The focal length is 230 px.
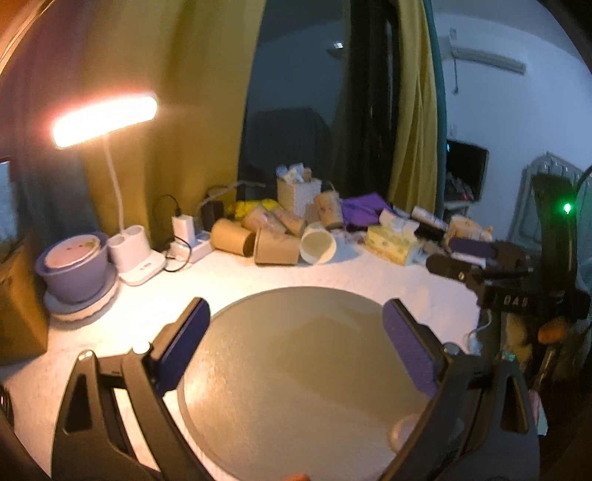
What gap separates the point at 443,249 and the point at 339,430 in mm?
510

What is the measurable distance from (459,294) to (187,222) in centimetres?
57.7

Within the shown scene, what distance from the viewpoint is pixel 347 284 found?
1.300ft

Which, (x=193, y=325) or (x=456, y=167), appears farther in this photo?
(x=456, y=167)

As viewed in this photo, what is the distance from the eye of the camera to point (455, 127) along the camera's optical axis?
4.968 ft

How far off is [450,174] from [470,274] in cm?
185.9

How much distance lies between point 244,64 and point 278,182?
0.342m

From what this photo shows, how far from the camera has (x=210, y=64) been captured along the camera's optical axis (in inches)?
13.37

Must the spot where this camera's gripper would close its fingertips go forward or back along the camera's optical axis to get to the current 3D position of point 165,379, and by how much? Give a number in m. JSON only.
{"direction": "back", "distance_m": 0.066}

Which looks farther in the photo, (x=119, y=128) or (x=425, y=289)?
(x=425, y=289)

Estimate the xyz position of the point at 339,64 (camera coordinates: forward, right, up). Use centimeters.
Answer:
(100.9, 25.7, 101.2)

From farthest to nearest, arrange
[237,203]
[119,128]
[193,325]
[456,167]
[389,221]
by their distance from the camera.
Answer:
[456,167] → [237,203] → [389,221] → [119,128] → [193,325]

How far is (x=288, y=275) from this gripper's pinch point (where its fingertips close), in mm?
289

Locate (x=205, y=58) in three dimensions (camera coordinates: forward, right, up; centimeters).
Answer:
(32.7, -18.3, 37.1)

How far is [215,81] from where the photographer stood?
36.9 centimetres

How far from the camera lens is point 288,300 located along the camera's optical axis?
349 millimetres

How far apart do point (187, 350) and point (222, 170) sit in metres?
0.480

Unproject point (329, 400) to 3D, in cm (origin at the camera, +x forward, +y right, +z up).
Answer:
(19.4, 3.7, -17.1)

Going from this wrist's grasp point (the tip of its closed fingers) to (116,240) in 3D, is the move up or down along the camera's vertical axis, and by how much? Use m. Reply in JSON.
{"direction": "up", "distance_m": 0.032}

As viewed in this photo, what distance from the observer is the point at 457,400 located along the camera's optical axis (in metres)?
0.043

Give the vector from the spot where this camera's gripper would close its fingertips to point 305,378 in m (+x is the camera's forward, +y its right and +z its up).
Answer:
(0.091, 0.012, -0.122)

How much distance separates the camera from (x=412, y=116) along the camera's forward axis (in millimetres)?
971

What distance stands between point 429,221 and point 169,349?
0.677 metres

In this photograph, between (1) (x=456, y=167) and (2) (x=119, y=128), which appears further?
(1) (x=456, y=167)

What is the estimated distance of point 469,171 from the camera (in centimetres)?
139.5

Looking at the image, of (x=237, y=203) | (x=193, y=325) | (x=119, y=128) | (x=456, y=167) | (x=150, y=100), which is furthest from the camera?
(x=456, y=167)

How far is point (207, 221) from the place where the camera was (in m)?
0.495
